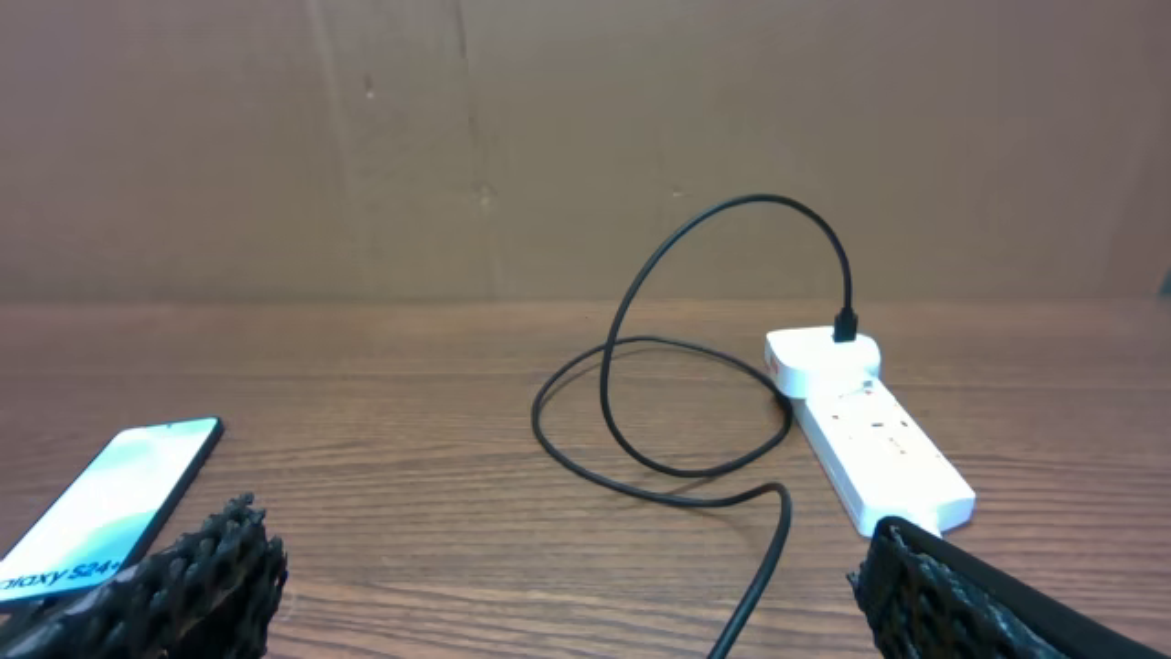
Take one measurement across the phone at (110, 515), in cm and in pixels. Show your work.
Physical size: about 15.0 cm
Edges: (35, 598), (198, 420)
Size in pixels = sqrt((198 - 35)^2 + (598 - 420)^2) = 241 px
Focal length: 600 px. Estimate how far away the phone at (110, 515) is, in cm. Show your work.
Depth = focal length * physical size / size in pixels = 600 * 15.0 / 241 = 37.3 cm
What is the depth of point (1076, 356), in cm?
47.1
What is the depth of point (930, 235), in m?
0.560
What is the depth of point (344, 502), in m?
0.372
